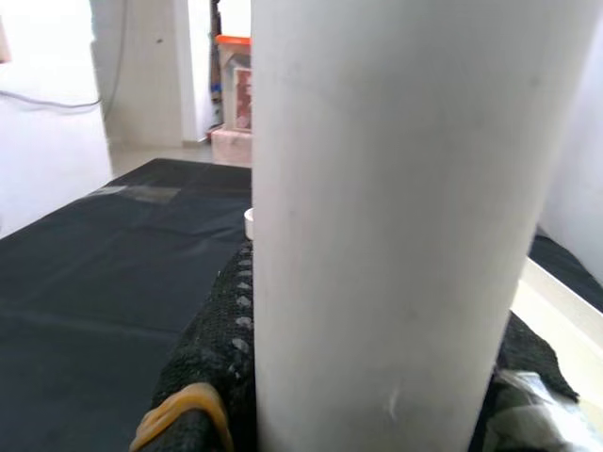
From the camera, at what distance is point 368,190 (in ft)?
0.165

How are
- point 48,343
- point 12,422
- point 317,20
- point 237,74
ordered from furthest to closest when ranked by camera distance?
point 237,74, point 48,343, point 12,422, point 317,20

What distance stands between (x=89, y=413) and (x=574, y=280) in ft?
1.822

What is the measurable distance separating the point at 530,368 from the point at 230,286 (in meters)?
0.053

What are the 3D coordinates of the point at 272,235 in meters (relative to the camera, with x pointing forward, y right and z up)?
(0.059, -0.005, -0.002)

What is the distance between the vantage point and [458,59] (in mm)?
44

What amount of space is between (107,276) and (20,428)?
193 mm

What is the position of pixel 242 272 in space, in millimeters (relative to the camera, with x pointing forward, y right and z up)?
(75, -13, -10)

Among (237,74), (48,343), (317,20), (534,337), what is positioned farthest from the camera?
(237,74)

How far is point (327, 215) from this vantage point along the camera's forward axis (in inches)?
2.09

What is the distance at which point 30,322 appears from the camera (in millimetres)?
366

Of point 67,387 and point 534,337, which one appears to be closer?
point 534,337

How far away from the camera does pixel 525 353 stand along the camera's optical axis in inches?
2.50

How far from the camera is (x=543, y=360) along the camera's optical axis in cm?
6.3

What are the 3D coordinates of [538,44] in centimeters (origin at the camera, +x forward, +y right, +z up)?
(4.4, 2.7, 2.1)

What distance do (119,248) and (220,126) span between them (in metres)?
0.800

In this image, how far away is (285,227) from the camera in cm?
5.7

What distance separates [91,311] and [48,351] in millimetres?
58

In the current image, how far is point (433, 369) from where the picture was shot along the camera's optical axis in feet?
0.184

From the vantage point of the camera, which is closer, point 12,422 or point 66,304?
point 12,422

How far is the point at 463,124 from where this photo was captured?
1.83 inches

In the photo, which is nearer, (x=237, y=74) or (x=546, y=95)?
(x=546, y=95)

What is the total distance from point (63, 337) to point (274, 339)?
38.2 centimetres
